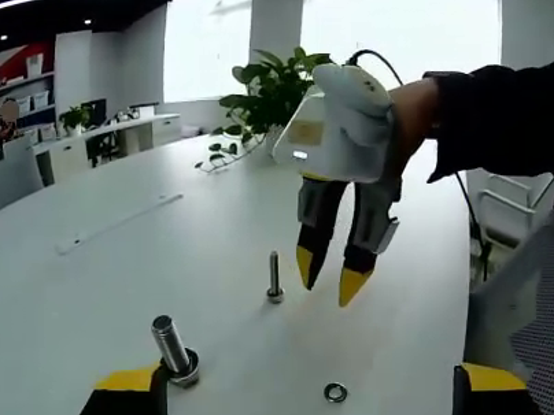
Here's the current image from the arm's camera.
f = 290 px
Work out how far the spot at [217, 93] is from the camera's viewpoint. 10.7 feet.
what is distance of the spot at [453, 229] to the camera 1.6 feet.
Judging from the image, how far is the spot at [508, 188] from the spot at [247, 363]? 6.0 feet.
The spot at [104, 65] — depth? 13.2 feet.
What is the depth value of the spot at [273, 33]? 8.3 feet.
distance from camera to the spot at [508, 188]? 4.4 feet.
